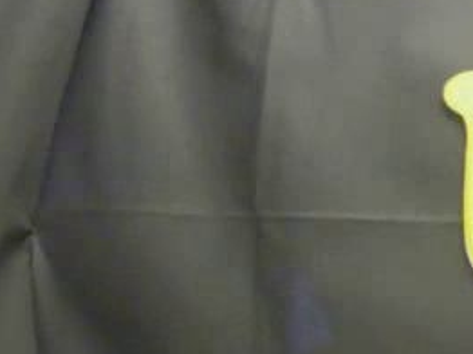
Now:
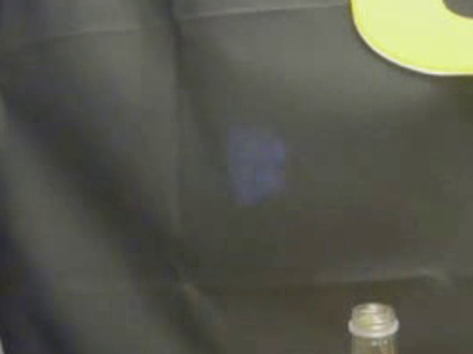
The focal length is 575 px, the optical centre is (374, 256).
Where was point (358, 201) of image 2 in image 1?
out of view
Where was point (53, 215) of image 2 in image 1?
out of view
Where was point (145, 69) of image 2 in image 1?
[217, 265]
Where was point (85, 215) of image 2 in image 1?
out of view
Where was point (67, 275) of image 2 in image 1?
out of view
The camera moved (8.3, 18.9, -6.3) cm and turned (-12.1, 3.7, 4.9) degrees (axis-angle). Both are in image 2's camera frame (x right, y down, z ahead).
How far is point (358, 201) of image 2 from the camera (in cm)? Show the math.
Match in image 1: out of view, so can't triangulate
Depth ≈ 74.6 cm
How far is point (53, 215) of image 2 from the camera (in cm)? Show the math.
Match in image 1: out of view, so can't triangulate
Depth ≈ 78.1 cm
